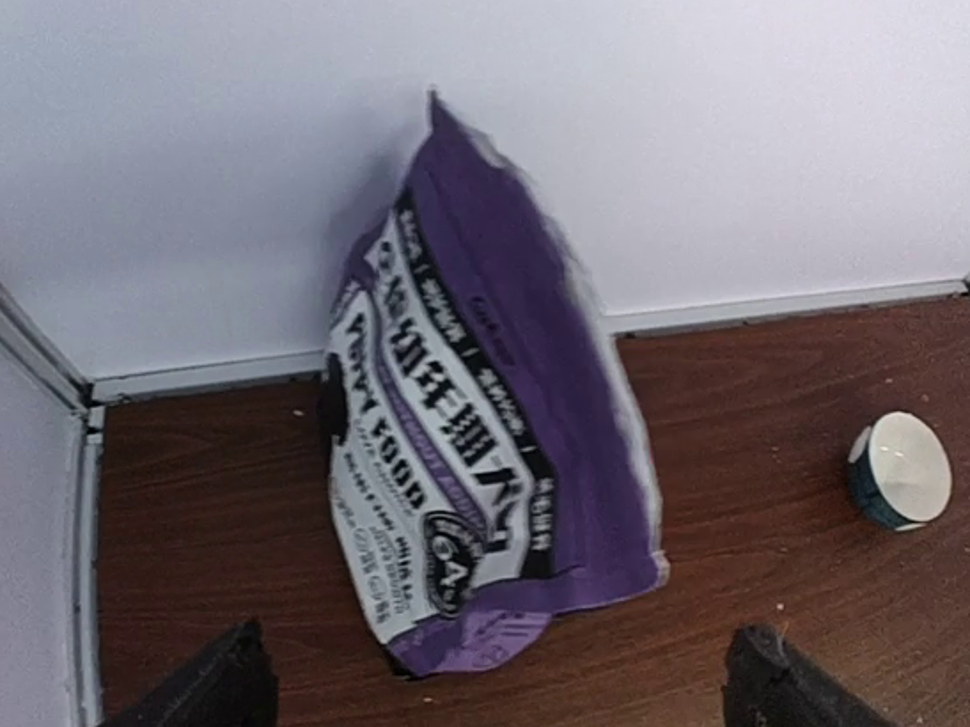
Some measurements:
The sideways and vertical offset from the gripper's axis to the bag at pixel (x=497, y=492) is 1 mm left and 88 mm down.
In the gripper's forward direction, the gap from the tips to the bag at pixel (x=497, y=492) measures 165 mm.
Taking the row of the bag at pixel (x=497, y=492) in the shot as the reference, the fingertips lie below it.
